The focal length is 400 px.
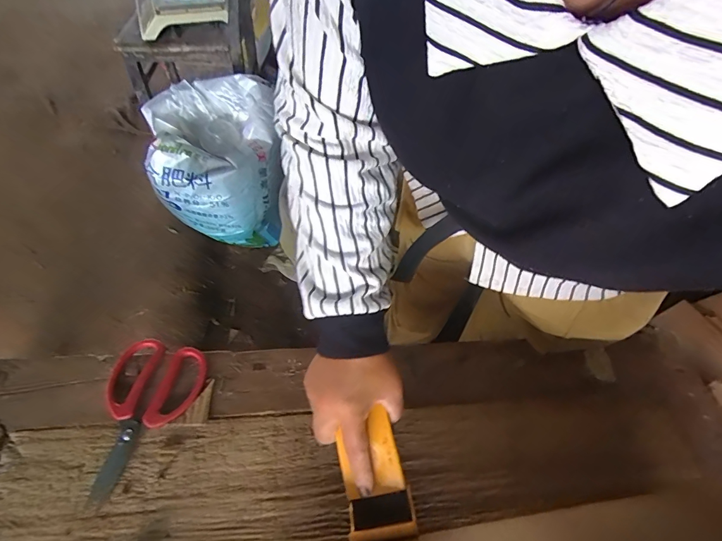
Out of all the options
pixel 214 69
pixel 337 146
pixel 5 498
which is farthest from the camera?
pixel 214 69

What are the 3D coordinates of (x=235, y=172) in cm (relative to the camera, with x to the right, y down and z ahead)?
(-37.6, -29.5, 119.3)

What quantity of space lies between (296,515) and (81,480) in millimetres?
229

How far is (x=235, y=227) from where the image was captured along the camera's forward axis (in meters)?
1.279

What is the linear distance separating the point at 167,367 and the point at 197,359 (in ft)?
0.115

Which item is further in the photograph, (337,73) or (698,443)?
(698,443)

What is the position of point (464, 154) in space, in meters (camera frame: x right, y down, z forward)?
(0.060, -0.067, 0.230)

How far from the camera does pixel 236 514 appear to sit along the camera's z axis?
42.3 centimetres

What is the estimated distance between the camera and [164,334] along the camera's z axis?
1173mm

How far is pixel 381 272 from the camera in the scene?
38.4 centimetres

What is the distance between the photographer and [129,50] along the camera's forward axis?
1.385 m

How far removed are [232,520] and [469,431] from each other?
0.296 metres

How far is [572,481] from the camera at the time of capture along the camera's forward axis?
19.30 inches

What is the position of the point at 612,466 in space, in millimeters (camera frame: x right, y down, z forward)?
(320, 250, 506)

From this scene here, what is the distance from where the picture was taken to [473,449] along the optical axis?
1.641ft

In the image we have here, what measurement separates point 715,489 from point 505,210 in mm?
538

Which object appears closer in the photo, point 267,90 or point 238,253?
point 267,90

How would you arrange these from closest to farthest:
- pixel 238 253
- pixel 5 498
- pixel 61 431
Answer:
pixel 5 498
pixel 61 431
pixel 238 253

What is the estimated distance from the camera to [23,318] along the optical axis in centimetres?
130.2

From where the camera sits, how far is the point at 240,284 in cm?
139.5

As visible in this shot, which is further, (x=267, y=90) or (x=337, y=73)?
(x=267, y=90)

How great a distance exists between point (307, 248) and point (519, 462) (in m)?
0.380

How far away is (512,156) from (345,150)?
0.172 metres
